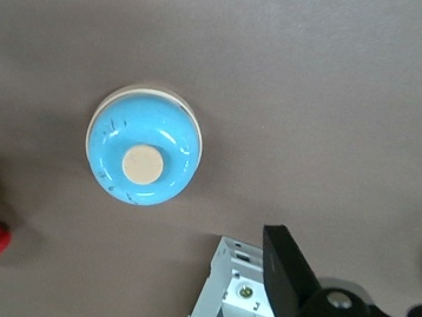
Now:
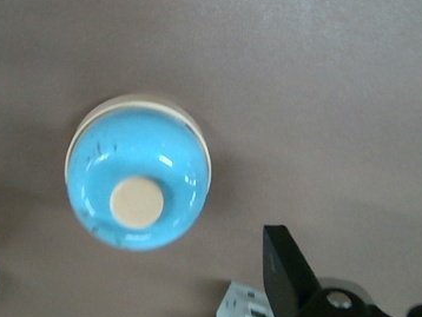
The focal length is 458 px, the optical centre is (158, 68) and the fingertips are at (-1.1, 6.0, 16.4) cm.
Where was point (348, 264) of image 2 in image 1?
[315, 219]
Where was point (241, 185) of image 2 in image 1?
[227, 155]
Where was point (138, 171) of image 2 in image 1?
[143, 142]
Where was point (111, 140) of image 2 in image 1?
[122, 118]
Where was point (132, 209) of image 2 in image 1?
[139, 170]
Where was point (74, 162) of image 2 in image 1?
[94, 136]
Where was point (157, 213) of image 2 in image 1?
[158, 173]
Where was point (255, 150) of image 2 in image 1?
[237, 126]
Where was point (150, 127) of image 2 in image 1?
[152, 108]
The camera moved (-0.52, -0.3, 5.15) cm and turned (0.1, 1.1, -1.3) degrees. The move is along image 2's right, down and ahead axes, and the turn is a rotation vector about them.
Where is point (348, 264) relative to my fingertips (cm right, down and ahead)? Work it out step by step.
Match in image 1: (315, 219)
Lens distortion: small
With the camera's turn undone = (315, 219) rotated by (-0.1, -1.1, 1.3) degrees = (302, 222)
Shift in x = 302 - 348 = -46 px
Pixels from centre = 302 - 158 = 144 px
Depth = (focal length · move right - pixels from centre · move ahead) / shift = (458 · (-0.52) - 144 · 5.15) / (-46) = (-238.16 - 741.6) / (-46) = -979.76 / (-46) = 21.3 cm
Right of the camera = (x - centre x) · depth / focal length = (348 - 158) · 21.3 / 458 = 8.8 cm
Down from the camera = (y - centre y) · depth / focal length = (264 - 68) · 21.3 / 458 = 9.1 cm
From the fingertips = (right, down, depth) - fingertips = (8.8, 9.1, 21.3) - (-1.1, 6.0, 16.4) = (9.9, 3.1, 4.9) cm
Is that point where the fingertips would close? no
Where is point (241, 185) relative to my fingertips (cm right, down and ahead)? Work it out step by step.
Match in image 1: (227, 155)
Lens distortion: small
With the camera's turn undone = (227, 155) rotated by (-0.1, -1.1, 1.3) degrees = (216, 157)
Shift in y = 157 - 185 = -28 px
Pixels from centre = 157 - 68 = 89 px
Depth = (focal length · move down - pixels from centre · move ahead) / shift = (458 · (-0.3) - 89 · 5.15) / (-28) = (-137.4 - 458.35) / (-28) = -595.75 / (-28) = 21.3 cm
Right of the camera = (x - centre x) · depth / focal length = (241 - 158) · 21.3 / 458 = 3.9 cm
Down from the camera = (y - centre y) · depth / focal length = (185 - 68) · 21.3 / 458 = 5.4 cm
From the fingertips = (right, down, depth) - fingertips = (3.9, 5.4, 21.3) - (-1.1, 6.0, 16.4) = (5.0, -0.6, 4.9) cm
Is that point where the fingertips would close? no
